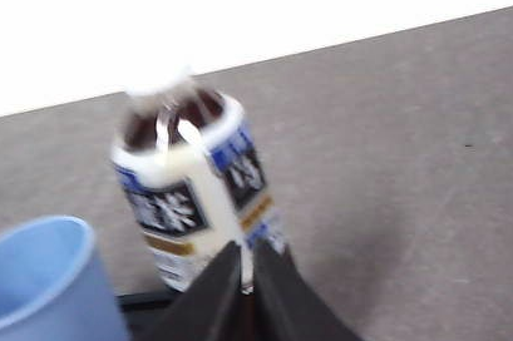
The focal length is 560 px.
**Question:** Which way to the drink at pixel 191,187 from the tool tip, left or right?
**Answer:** left

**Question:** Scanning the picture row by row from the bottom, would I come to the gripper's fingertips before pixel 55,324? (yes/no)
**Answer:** No.

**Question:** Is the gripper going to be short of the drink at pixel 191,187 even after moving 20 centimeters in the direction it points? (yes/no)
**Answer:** No.

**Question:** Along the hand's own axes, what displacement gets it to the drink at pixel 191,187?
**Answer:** Left: 2.2 centimeters, down: 3.4 centimeters and forward: 9.8 centimeters.

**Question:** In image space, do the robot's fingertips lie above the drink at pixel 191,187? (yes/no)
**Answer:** No.

